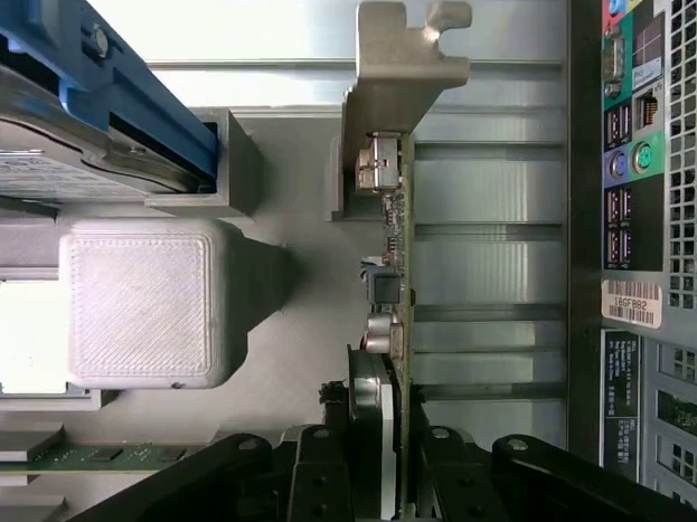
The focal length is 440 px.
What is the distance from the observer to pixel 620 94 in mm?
188

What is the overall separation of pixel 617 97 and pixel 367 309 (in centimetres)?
14.4

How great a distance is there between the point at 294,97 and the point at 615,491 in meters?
0.199

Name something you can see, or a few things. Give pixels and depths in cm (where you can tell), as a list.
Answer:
- blue-edged cradle (138, 96): 10.7 cm
- gpu (396, 276)

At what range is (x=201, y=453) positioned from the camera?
95mm

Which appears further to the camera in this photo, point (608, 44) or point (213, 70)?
point (213, 70)

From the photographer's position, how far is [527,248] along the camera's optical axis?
21.9 centimetres

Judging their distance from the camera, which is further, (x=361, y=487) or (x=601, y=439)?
(x=601, y=439)

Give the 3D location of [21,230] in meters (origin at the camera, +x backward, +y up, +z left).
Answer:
(-0.208, 0.014, 0.156)

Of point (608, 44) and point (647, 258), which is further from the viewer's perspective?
point (608, 44)

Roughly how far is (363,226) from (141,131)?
11.8 centimetres

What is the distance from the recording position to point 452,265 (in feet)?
0.719

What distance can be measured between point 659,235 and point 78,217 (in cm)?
25.1

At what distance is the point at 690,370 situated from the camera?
0.178m

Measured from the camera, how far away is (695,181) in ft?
0.491

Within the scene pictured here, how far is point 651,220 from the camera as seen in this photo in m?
0.170

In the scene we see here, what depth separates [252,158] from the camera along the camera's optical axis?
8.08 inches

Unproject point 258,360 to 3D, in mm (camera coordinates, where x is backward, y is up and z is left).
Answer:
(-212, -48, 43)
